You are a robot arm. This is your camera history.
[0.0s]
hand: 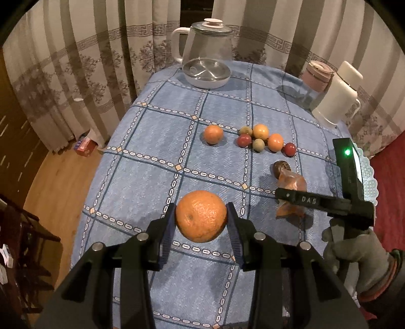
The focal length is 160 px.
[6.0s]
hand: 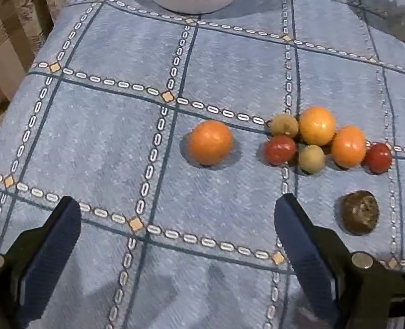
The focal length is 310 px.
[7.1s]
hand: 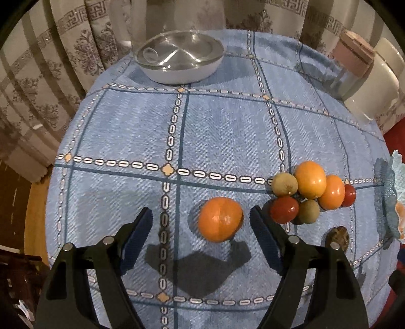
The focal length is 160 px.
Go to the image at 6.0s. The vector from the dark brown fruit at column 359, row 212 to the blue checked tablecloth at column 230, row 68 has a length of 202 mm.
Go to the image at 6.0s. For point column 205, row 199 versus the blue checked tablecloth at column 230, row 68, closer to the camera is point column 205, row 199.
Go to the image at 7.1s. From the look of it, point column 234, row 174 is 155 mm from the camera.
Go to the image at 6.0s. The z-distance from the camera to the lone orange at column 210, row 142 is 260 mm.
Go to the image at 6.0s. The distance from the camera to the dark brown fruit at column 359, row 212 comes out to 253 mm.
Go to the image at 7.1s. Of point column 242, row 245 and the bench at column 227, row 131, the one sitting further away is the bench at column 227, row 131.
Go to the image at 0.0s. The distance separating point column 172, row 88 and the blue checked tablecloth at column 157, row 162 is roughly 234 mm.
